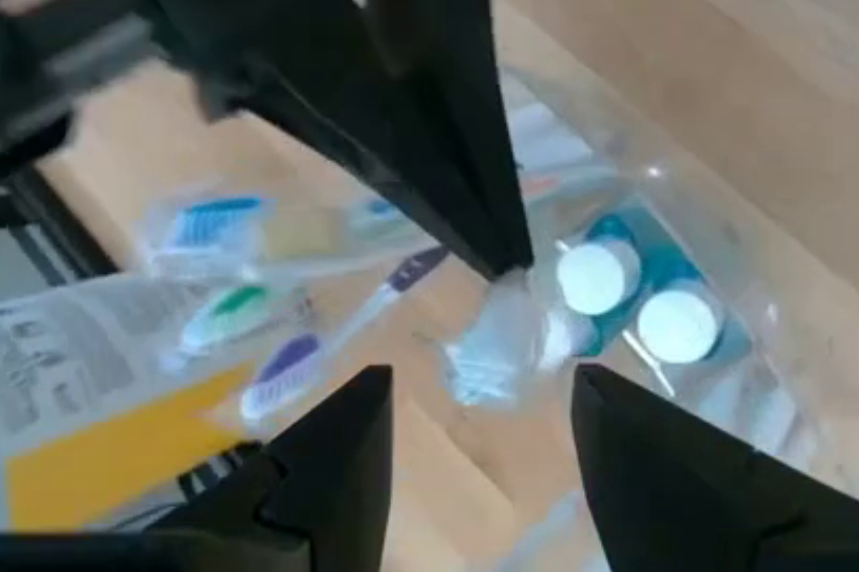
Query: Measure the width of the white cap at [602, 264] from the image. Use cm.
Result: 2.5
